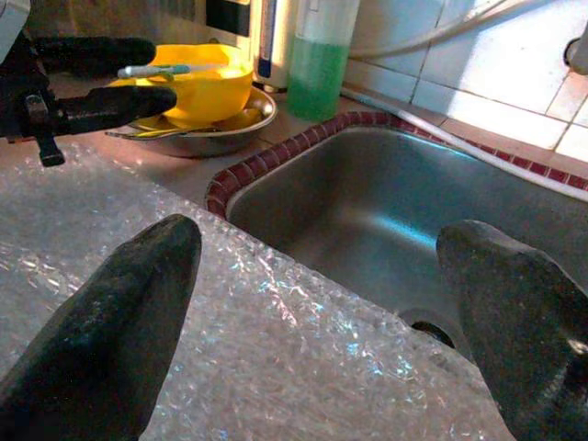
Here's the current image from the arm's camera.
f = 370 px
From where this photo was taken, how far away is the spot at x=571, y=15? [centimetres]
Approx. 39.9 cm.

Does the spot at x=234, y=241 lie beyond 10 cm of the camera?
Yes.

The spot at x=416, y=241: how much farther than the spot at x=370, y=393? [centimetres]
Approx. 35.2 cm.

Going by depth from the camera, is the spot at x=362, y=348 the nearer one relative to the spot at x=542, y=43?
Yes.

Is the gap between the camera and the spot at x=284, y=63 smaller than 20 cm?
No.

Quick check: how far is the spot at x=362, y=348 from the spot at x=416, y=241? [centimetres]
Approx. 36.4 cm.

